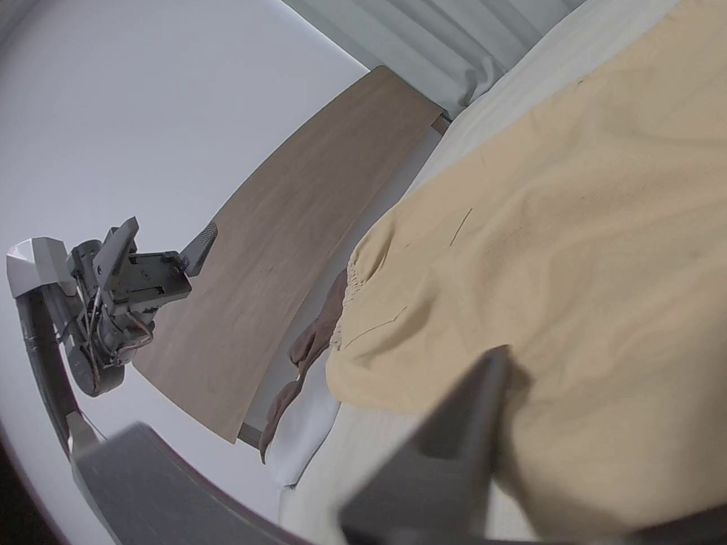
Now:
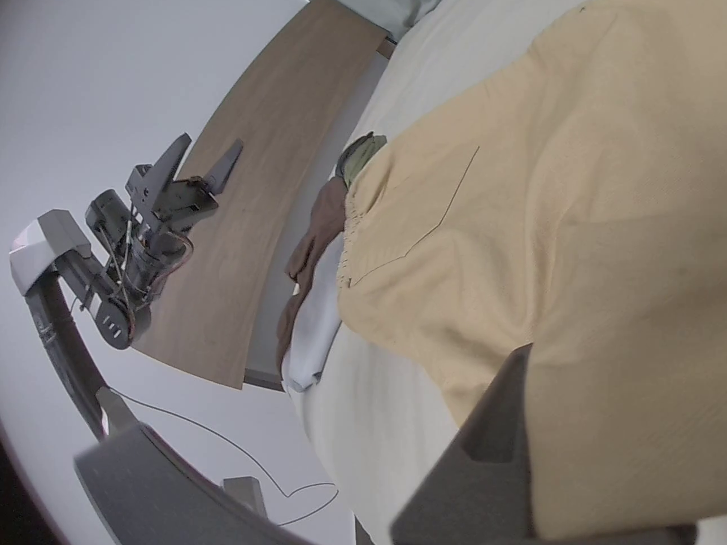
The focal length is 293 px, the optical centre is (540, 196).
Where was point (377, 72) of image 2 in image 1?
[428, 148]
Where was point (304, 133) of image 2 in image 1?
[345, 202]
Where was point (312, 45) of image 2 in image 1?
[367, 115]
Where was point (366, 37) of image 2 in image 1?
[421, 113]
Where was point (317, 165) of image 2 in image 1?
[351, 238]
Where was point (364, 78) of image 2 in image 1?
[415, 154]
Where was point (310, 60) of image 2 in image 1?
[363, 129]
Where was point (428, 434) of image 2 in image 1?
out of view
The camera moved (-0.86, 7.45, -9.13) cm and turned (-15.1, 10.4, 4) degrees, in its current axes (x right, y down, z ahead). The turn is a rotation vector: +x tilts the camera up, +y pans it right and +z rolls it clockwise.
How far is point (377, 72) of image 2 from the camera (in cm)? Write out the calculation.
Match in image 1: (428, 148)
Lens distortion: too large to triangulate
Depth by eye ≈ 113.2 cm
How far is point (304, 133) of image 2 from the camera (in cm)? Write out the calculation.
Match in image 1: (345, 202)
Lens distortion: too large to triangulate
Depth by eye ≈ 84.9 cm
